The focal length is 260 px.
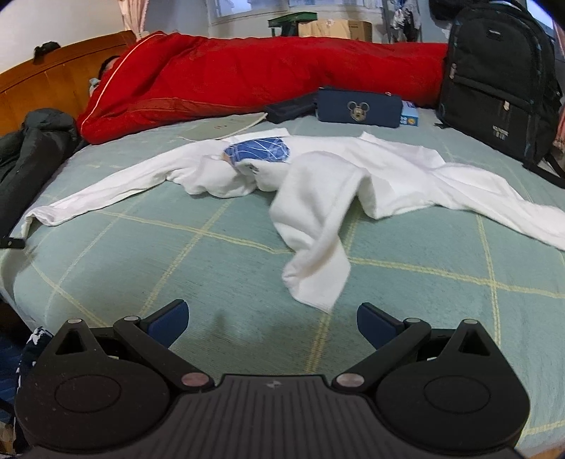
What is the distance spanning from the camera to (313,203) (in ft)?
0.662

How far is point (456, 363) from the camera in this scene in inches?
2.14

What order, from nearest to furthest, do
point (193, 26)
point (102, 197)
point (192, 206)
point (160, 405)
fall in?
point (160, 405) → point (192, 206) → point (102, 197) → point (193, 26)

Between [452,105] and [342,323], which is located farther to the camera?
[452,105]

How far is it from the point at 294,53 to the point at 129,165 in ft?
1.852

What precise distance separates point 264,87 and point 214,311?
0.663 meters

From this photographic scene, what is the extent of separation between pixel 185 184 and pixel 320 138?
20.1cm

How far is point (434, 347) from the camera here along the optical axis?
7.7cm

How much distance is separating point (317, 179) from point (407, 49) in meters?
0.829

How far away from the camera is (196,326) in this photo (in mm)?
205

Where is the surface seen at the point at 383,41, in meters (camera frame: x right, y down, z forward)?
(0.844, -1.541, 1.433)

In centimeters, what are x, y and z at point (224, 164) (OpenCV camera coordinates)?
(-6.1, -9.9, 31.6)

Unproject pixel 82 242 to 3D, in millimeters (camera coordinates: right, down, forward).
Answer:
(-277, -1, 311)

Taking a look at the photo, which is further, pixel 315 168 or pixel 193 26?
pixel 193 26

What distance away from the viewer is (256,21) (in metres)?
1.802

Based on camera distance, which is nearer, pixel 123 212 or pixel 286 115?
pixel 123 212

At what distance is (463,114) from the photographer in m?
0.473

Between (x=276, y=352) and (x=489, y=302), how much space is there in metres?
0.199

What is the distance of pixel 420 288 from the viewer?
0.665 feet

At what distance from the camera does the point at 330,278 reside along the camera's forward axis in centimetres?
21.4

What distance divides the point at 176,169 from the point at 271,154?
8.12 inches

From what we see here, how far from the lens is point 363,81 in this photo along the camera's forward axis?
0.595 metres

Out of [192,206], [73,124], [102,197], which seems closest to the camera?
[192,206]
